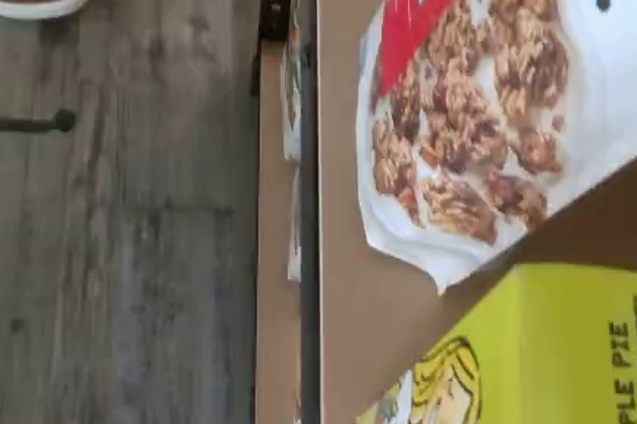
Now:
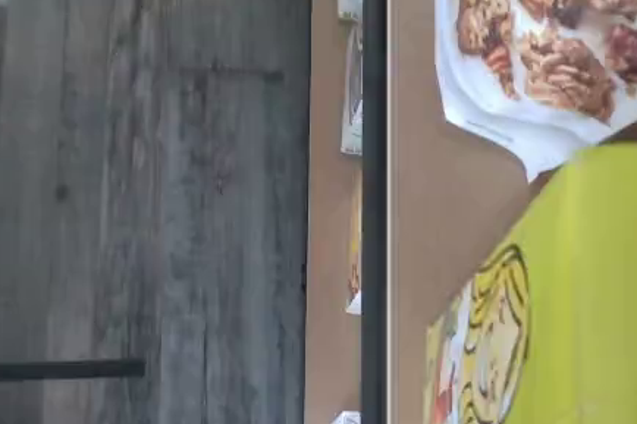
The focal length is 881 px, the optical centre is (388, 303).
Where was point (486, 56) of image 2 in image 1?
[397, 195]
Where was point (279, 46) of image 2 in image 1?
[229, 185]
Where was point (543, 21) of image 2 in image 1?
[437, 168]
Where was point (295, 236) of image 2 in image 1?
[244, 361]
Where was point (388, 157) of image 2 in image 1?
[321, 276]
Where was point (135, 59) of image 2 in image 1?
[92, 199]
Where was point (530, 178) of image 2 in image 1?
[440, 291]
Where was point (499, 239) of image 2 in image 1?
[416, 343]
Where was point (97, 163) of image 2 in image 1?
[52, 295]
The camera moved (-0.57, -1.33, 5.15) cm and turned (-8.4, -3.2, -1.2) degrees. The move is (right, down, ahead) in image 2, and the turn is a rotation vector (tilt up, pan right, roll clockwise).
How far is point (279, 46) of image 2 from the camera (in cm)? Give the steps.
Same point in image 1: (229, 185)
Lens distortion: small
Without the rotation = (229, 185) rotated by (8.4, 3.2, 1.2) degrees = (279, 49)
Parallax in y = 49 - 46 = 3 px, too small to triangulate
Depth ~ 106.9 cm
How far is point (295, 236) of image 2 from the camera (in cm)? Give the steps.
Same point in image 1: (244, 361)
Lens distortion: small
Without the rotation = (244, 361) rotated by (8.4, 3.2, 1.2) degrees = (294, 229)
Parallax in y = 229 - 236 = -7 px, too small to triangulate
Depth ~ 102.2 cm
